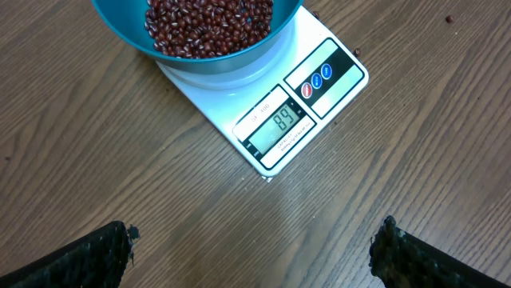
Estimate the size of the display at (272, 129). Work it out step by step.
True size ≈ 5.1 cm
Edges: (255, 147), (292, 110)
Size in pixels = √((292 − 255)² + (147 − 110)²) = 52 px
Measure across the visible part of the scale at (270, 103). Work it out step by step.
True size ≈ 15.1 cm
Edges: (213, 123), (319, 21)
Size in pixels = √((319 − 213)² + (123 − 21)²) = 147 px
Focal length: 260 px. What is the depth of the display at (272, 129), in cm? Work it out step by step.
Depth = focal length × true size / size in pixels = 260 × 5.1 / 52 = 25.5 cm
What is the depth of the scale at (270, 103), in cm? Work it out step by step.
Depth = focal length × true size / size in pixels = 260 × 15.1 / 147 = 26.7 cm
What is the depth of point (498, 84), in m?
0.279
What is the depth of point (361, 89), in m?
0.263
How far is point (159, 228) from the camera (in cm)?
25.6
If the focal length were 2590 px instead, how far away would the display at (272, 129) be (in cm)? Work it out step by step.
Depth = focal length × true size / size in pixels = 2590 × 5.1 / 52 = 254.0 cm
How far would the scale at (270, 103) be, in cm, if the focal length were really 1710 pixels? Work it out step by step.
Depth = focal length × true size / size in pixels = 1710 × 15.1 / 147 = 175.7 cm
